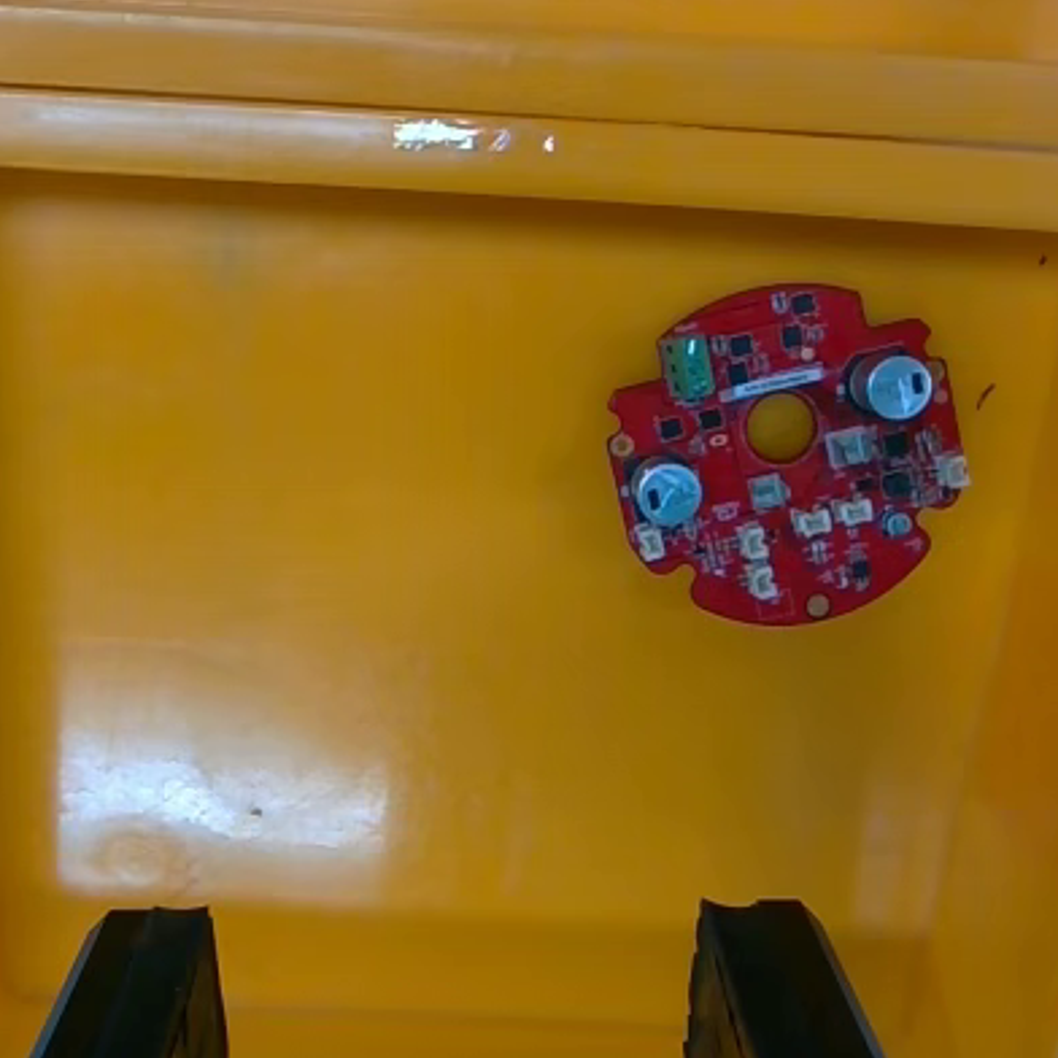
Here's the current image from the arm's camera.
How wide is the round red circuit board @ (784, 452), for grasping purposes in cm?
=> 9.0
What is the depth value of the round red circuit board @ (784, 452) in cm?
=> 28.3
